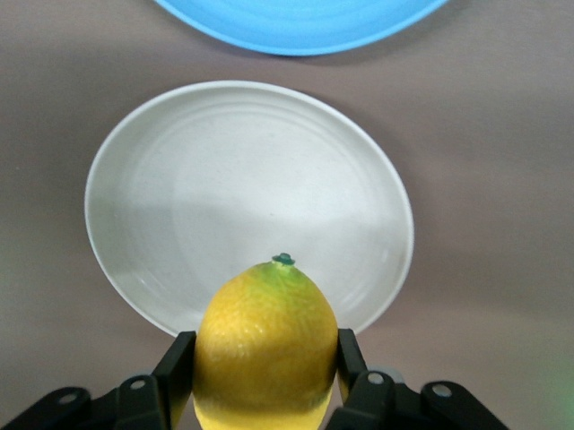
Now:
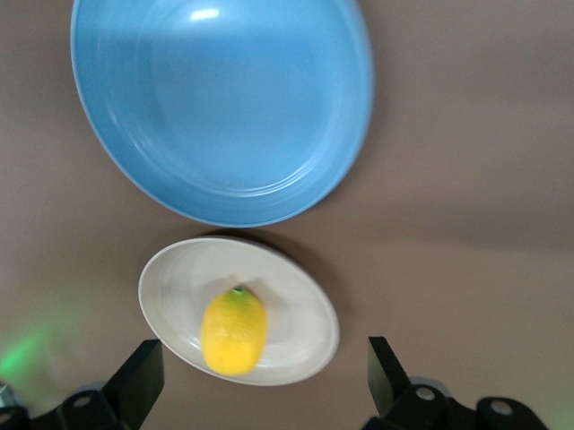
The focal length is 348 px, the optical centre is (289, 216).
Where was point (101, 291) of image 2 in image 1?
[15, 217]
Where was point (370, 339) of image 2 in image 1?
on the gripper
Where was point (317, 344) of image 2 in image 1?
[366, 291]
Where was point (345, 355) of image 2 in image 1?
[391, 312]
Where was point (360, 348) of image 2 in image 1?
[416, 301]
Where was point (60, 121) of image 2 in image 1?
out of view
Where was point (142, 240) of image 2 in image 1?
[94, 115]
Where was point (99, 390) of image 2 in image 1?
on the gripper
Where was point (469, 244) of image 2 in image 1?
out of view
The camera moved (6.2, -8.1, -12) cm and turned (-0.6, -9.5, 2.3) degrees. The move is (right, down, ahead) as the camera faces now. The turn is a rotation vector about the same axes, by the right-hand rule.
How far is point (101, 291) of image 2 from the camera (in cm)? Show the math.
Same point in image 1: (15, 217)
Lens distortion: small
Corrected for the turn = (15, 217) rotated by (0.6, 9.5, -2.3) degrees = (99, 222)
Shift in y = 222 - 291 = -69 px
Pixels from centre = 222 - 216 = 6 px
Depth = (focal length * move down - pixels from centre * move ahead) / shift = (348 * (-8.1) - 6 * (-12)) / (-69) = (-2818.8 - (-72)) / (-69) = -2746.8 / (-69) = 39.8 cm
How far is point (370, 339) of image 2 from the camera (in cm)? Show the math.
Same point in image 1: it moves with the camera, so can't triangulate
Depth by eye ≈ 14.5 cm
